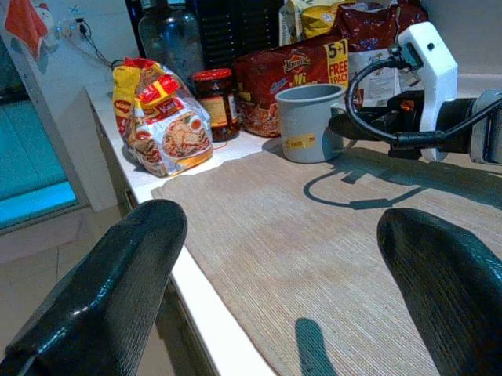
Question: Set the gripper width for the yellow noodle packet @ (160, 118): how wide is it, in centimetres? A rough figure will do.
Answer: 11 centimetres

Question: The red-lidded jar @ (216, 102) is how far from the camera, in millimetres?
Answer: 489 millimetres

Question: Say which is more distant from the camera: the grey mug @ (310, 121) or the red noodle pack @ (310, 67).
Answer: the red noodle pack

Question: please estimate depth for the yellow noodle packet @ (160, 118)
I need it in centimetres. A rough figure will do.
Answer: 41 centimetres

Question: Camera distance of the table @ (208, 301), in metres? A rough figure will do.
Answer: 0.22 metres

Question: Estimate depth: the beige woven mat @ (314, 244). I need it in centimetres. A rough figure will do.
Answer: 26 centimetres

